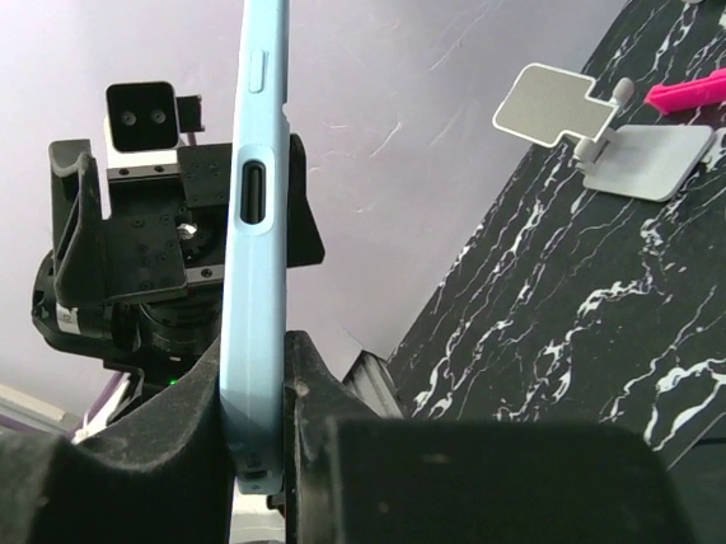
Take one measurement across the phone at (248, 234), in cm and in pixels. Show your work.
Physical span ≈ 1.2 cm
Edges: (228, 234), (285, 235)
Span in the image = √((285 - 228)² + (235 - 234)²) = 57 px
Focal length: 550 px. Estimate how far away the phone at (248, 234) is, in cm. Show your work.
Depth = focal length · physical span / span in the image = 550 · 1.2 / 57 = 11.6 cm
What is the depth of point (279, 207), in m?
0.12
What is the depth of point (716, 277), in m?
0.36
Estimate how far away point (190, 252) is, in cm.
30.2
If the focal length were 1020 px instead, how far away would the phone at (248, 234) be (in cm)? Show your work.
Depth = focal length · physical span / span in the image = 1020 · 1.2 / 57 = 21.5 cm
